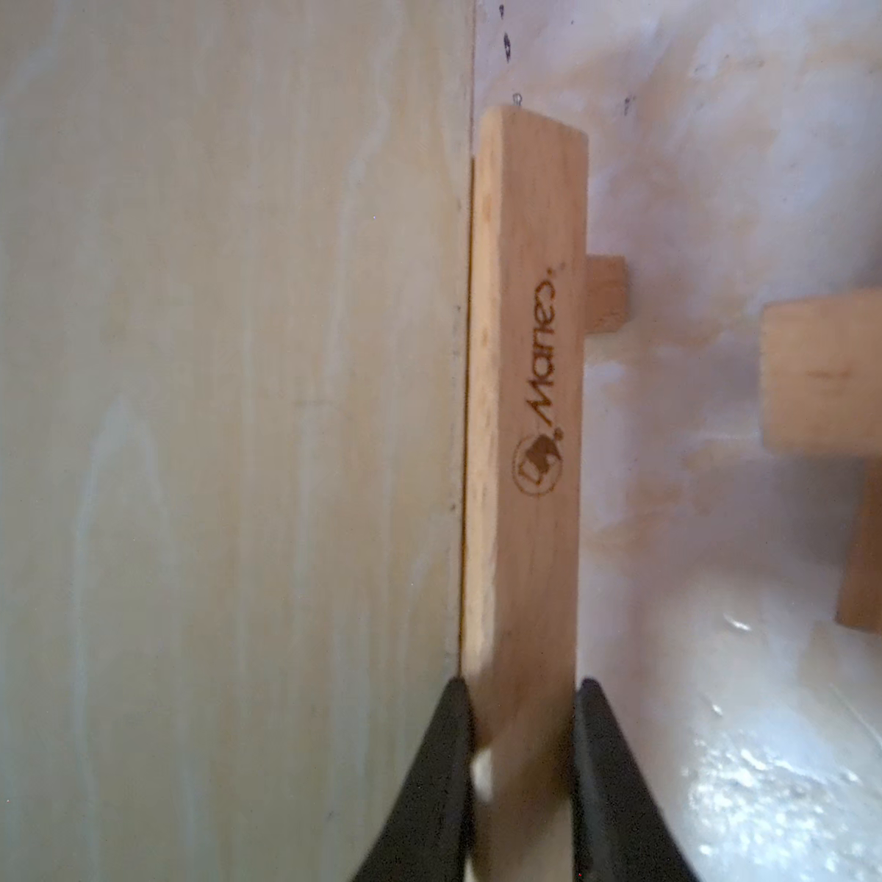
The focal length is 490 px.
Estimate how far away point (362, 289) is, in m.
0.083
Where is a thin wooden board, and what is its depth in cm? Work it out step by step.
Pixel: (531, 157)
Edge pixels: (465, 492), (579, 495)
Apparent size = √((579 − 465)² + (495 − 492)²) = 114 px
Actual size ≈ 2.1 cm
Distance = focal length × actual size ÷ apparent size = 490 × 2.1 ÷ 114 = 9.0 cm
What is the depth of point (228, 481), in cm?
7.3
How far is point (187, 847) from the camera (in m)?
0.076
